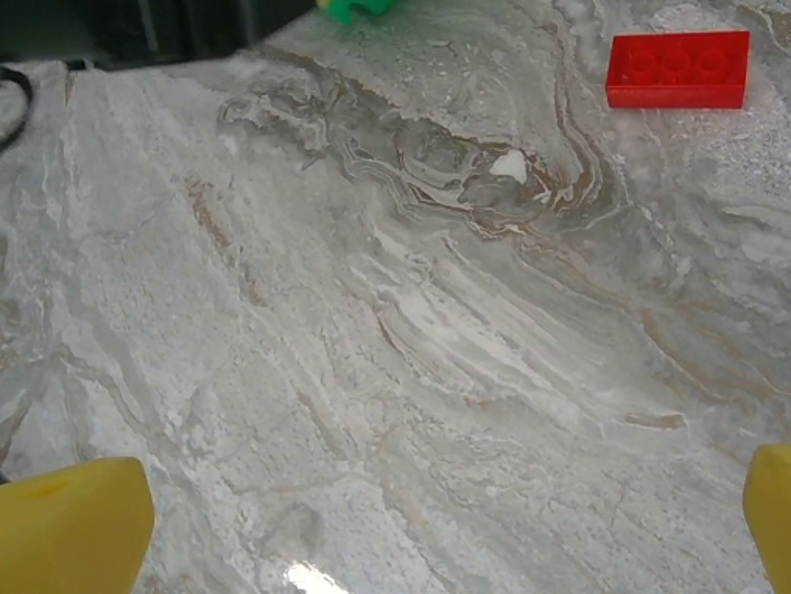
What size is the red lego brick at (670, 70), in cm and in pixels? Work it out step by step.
True size ~ 6.3 cm
Endpoints: (609, 70), (746, 70)
Size in the image = 746 - 609 = 137 px
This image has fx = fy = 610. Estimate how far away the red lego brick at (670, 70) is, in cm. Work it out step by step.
Depth = focal length * true size / size in the image = 610 * 6.3 / 137 = 28.1 cm
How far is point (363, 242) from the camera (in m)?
0.348
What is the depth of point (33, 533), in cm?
6.9
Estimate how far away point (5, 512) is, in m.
0.072
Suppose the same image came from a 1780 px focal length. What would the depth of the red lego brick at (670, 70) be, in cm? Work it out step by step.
Depth = focal length * true size / size in the image = 1780 * 6.3 / 137 = 81.9 cm
